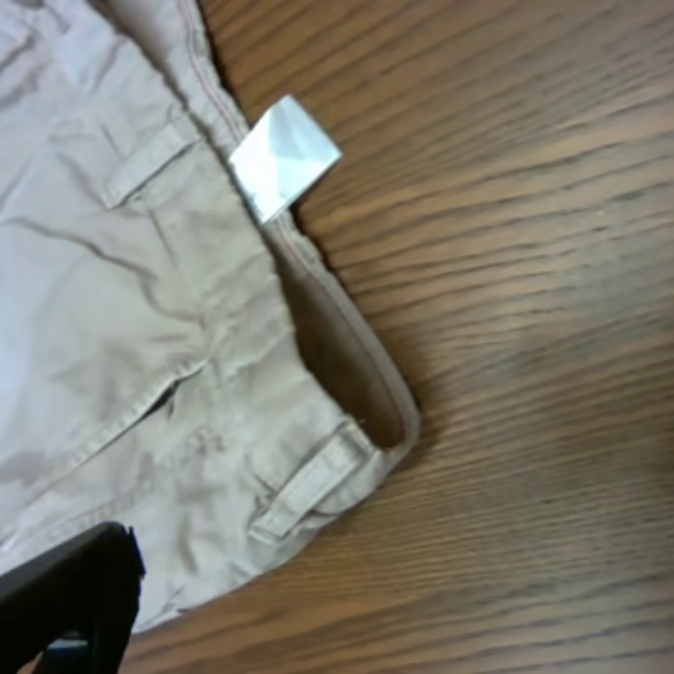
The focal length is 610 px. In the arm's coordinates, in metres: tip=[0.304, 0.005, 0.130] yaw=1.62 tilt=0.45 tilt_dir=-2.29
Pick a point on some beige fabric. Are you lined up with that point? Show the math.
Beige fabric: pixel (75, 386)
Spot straight below the gripper: (547, 386)
Gap right in the image ~ -0.208 m
Gap up in the image ~ -0.012 m
Image right, in the arm's axes = (cos(yaw), sin(yaw)) = (cos(1.62), sin(1.62)) = (-0.049, 0.999)
Image up, in the arm's axes = (-sin(yaw), cos(yaw)) = (-0.999, -0.049)
Move = gap right * image right + gap up * image up = -0.208 * (-0.049, 0.999) + (-0.012) * (-0.999, -0.049) = (0.022, -0.207) m
Target = tip + move = (0.304, 0.005) + (0.022, -0.207) = (0.326, -0.202) m
Length of the move = sqrt(0.022**2 + (-0.207)**2) = 0.208 m
Lined up (within 0.02 m)? 0.208 >= 0.02, so no
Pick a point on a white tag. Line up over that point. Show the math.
White tag: pixel (287, 152)
Spot straight below the gripper: (547, 386)
Gap right in the image ~ -0.110 m
Gap up in the image ~ 0.091 m
Image right, in the arm's axes = (cos(yaw), sin(yaw)) = (cos(1.62), sin(1.62)) = (-0.049, 0.999)
Image up, in the arm's axes = (-sin(yaw), cos(yaw)) = (-0.999, -0.049)
Move = gap right * image right + gap up * image up = -0.110 * (-0.049, 0.999) + 0.091 * (-0.999, -0.049) = (-0.086, -0.114) m
Target = tip + move = (0.304, 0.005) + (-0.086, -0.114) = (0.218, -0.109) m
Length of the move = sqrt((-0.086)**2 + (-0.114)**2) = 0.143 m
Lined up to begin with (within 0.02 m)? 0.143 >= 0.02, so no
